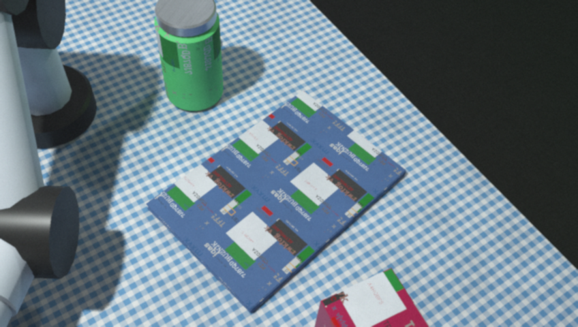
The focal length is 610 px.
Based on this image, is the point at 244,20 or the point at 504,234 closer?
the point at 504,234

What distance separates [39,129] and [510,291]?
0.535m

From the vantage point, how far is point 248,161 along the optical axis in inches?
27.51

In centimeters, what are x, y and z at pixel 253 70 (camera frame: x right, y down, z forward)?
(-4.6, -12.1, 79.5)

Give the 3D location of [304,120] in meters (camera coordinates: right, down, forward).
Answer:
(0.018, -0.051, 0.738)

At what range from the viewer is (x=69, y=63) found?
0.786m

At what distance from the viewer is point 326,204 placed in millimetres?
671

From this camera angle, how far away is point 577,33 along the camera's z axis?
2.187m

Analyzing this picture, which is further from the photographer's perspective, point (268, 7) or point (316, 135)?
point (268, 7)

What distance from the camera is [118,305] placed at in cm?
60.3

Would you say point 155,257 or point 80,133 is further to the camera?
point 80,133

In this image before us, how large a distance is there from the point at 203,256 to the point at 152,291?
0.061 m

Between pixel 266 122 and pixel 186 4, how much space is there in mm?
166

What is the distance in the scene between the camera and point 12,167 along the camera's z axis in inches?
20.22

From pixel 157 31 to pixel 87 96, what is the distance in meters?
0.123

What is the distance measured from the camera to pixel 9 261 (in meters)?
0.500

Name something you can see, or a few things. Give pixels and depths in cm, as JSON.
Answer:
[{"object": "book", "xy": [275, 197], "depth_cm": 67.2}, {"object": "jar", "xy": [190, 52], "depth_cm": 66.4}]

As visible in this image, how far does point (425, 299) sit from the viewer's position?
62.2cm
